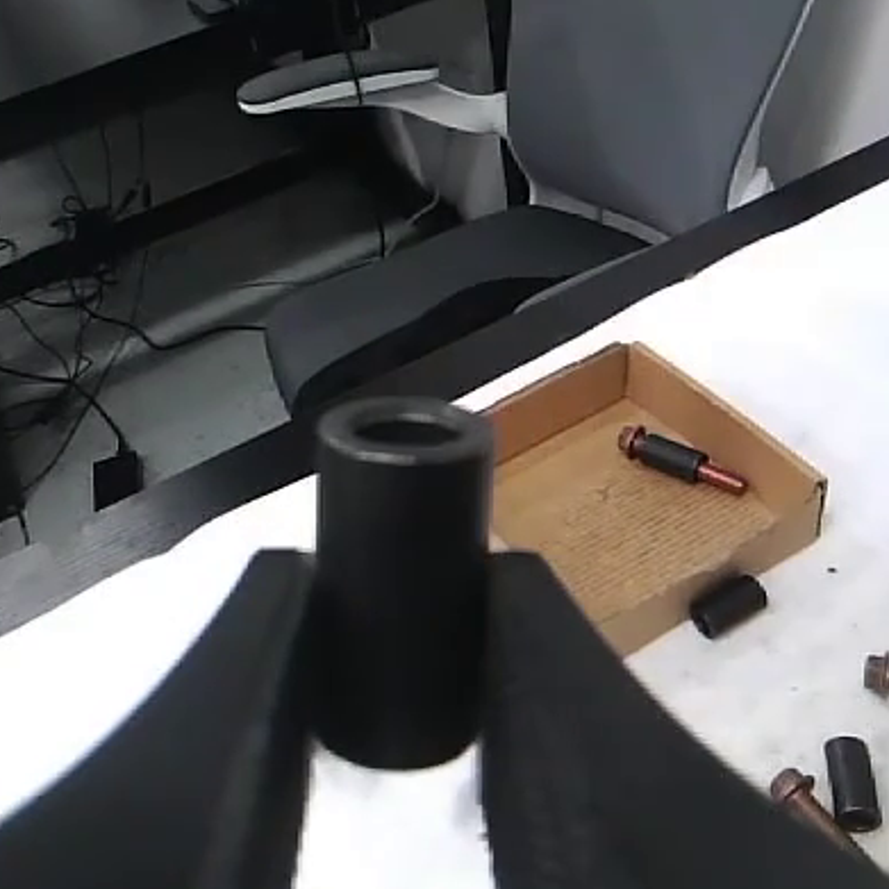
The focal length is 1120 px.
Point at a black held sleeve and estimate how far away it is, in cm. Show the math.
Location: (401, 489)
Endpoints: (392, 770), (404, 397)
Size in pixels = √((404 - 392)² + (770 - 397)²) = 373 px
Physical size ≈ 3.8 cm
Distance = focal length × physical size / size in pixels = 1120 × 3.8 / 373 = 11.4 cm
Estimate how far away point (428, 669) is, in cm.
10.8
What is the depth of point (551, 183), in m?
1.371
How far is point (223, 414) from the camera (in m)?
1.859
